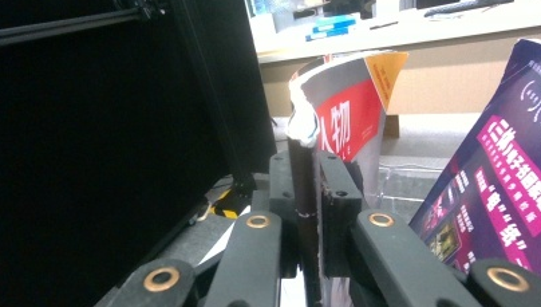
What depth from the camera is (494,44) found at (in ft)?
3.716

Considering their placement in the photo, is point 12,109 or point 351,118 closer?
point 351,118

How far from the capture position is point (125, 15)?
1.109 m

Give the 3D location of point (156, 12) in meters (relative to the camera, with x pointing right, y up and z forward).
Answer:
(-0.455, 0.560, 1.163)

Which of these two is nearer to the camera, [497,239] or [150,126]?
[497,239]

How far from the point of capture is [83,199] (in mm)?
1073

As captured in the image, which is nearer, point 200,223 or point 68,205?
point 68,205

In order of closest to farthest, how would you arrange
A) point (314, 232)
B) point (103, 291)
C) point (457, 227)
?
point (314, 232) < point (457, 227) < point (103, 291)

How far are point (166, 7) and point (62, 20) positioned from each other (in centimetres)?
41.3

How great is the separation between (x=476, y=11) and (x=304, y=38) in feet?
2.635

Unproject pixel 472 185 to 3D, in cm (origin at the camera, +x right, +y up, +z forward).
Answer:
(15.6, -2.5, 22.0)

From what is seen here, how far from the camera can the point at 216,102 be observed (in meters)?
1.429

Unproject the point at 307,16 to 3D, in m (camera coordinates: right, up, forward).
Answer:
(0.627, 2.317, 4.925)

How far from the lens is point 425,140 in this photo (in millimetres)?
1815

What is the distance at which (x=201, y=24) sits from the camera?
128.9 cm

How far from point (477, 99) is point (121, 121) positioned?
4.961 feet

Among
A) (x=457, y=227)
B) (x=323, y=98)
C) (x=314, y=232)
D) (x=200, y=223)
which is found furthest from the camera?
(x=200, y=223)

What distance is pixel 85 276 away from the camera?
1.110 m

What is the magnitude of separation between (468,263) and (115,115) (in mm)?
1226

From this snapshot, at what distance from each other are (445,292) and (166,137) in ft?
4.628

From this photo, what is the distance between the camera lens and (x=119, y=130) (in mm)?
1164

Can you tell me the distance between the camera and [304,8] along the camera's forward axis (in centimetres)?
489.6

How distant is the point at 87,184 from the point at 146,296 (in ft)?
4.004
